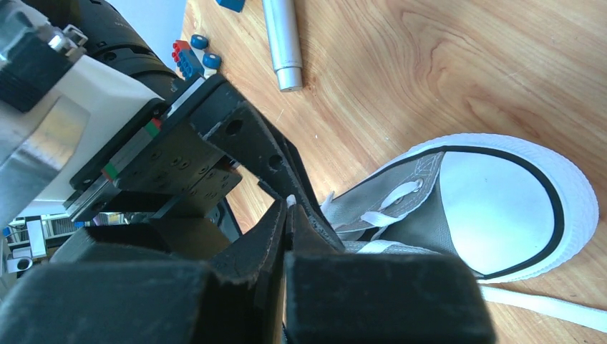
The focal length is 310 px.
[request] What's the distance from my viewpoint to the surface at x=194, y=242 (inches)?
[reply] 6.7 inches.
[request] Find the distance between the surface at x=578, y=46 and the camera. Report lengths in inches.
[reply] 6.1 inches.
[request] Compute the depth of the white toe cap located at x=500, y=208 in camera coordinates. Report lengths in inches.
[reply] 5.9 inches.
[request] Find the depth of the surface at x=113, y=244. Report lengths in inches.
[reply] 4.9 inches.
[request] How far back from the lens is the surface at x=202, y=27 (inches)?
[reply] 21.2 inches.
